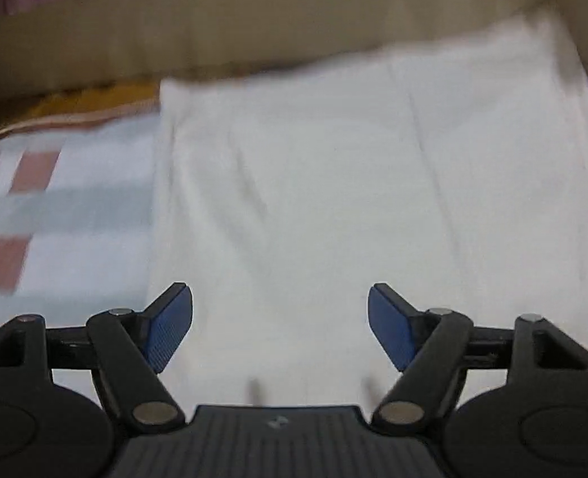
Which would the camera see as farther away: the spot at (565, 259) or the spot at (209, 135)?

spot at (209, 135)

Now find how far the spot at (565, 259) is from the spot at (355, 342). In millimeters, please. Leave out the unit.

206

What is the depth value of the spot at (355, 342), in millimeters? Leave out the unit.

322

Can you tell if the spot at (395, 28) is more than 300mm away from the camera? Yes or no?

Yes

